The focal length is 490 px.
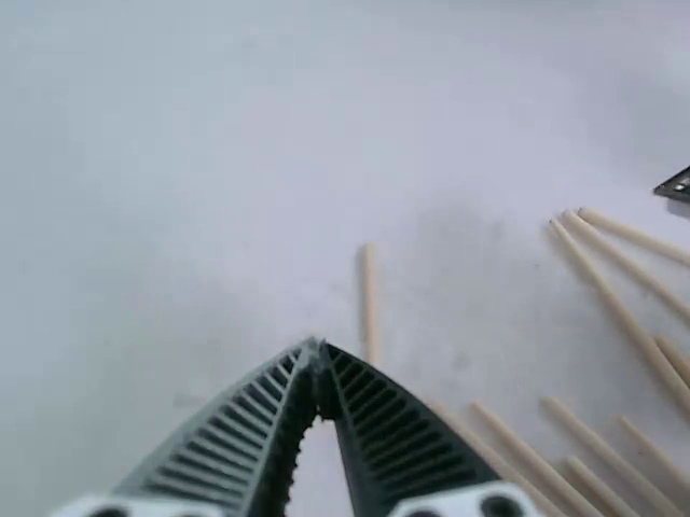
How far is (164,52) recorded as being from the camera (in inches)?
10.29

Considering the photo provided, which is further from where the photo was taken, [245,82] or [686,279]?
[245,82]

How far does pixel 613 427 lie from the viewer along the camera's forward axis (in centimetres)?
17.7

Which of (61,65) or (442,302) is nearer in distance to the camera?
(442,302)

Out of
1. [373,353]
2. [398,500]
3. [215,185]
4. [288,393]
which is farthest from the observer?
[215,185]

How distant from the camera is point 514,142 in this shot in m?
0.23

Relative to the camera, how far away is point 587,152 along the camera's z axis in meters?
0.23

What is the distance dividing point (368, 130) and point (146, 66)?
12.3cm

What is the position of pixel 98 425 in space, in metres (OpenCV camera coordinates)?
(-0.089, 0.066, 0.186)

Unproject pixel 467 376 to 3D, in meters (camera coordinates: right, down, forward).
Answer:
(0.051, 0.047, 0.187)

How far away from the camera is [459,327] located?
194mm

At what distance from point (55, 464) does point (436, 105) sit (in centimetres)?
22.3

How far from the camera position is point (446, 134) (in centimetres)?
23.3

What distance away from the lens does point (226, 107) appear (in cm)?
24.6

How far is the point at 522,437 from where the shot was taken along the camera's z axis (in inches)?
6.96

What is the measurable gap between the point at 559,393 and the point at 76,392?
18.4 centimetres

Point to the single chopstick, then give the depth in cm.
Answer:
(370,296), 20.1 cm

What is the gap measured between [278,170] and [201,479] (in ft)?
0.55
